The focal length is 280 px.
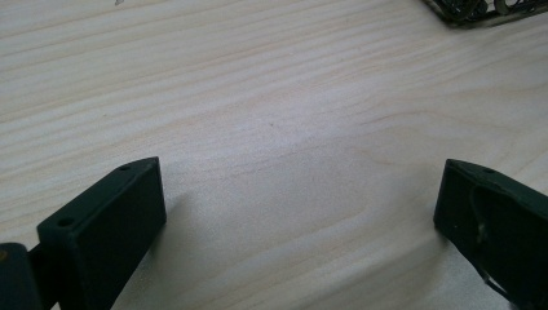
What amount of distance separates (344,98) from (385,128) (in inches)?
0.84

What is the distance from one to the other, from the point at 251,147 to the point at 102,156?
0.059 meters

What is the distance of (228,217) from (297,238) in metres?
0.025

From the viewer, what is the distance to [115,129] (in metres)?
0.115

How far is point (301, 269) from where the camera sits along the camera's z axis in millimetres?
91

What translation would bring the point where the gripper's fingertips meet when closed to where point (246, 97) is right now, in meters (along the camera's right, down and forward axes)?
(-0.022, -0.032, 0.008)

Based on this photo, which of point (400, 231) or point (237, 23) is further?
point (237, 23)

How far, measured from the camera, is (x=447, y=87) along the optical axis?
0.401 ft

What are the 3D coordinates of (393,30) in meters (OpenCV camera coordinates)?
(0.059, -0.062, 0.138)

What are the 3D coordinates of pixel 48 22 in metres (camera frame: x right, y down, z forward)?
(-0.116, -0.069, 0.144)

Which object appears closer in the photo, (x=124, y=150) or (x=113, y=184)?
(x=113, y=184)

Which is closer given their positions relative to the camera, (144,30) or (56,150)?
(56,150)

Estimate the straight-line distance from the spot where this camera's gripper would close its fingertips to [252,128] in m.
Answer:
0.026

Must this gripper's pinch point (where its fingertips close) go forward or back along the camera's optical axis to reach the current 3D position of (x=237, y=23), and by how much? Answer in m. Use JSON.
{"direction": "forward", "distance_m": 0.028}

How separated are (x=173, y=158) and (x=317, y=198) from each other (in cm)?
5.7

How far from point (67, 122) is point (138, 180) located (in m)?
0.071

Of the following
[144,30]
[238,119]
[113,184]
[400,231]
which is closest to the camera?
[113,184]

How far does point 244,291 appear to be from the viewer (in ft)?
0.291

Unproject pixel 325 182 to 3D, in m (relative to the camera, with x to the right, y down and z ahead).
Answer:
(0.019, 0.010, 0.104)

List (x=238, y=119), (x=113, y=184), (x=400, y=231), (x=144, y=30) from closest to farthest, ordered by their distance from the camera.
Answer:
(x=113, y=184), (x=400, y=231), (x=238, y=119), (x=144, y=30)

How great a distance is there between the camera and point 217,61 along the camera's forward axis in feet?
0.428

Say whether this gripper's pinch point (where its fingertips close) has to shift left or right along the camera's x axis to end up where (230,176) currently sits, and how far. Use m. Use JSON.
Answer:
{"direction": "left", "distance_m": 0.026}

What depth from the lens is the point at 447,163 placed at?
0.078 metres

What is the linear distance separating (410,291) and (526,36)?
136 mm

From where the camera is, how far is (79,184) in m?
0.105

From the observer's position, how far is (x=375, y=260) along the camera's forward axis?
0.302ft

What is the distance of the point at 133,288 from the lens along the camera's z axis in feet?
0.292
